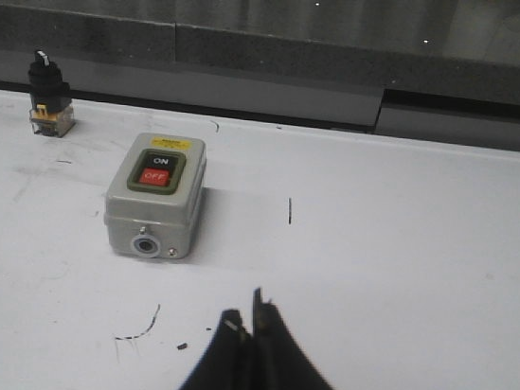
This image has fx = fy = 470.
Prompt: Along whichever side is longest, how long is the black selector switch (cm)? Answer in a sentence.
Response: Judging from the image, the black selector switch is about 7.1 centimetres long.

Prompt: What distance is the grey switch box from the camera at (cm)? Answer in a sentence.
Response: In this image, the depth of the grey switch box is roughly 31.4 centimetres.

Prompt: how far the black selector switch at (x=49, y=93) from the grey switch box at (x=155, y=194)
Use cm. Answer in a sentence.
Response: The distance separating the black selector switch and the grey switch box is roughly 19.8 centimetres.

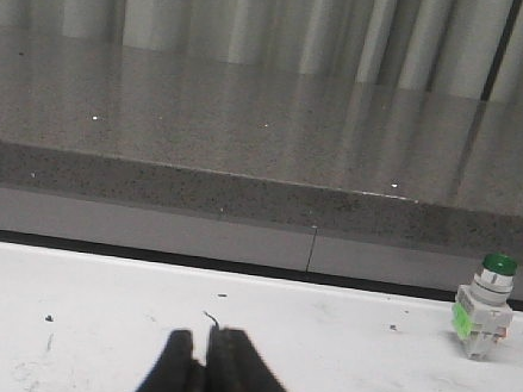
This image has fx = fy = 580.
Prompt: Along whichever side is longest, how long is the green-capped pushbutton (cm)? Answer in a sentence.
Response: Judging from the image, the green-capped pushbutton is about 8.3 centimetres long.

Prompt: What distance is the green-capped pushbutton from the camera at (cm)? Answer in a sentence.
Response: In this image, the depth of the green-capped pushbutton is roughly 44.9 centimetres.

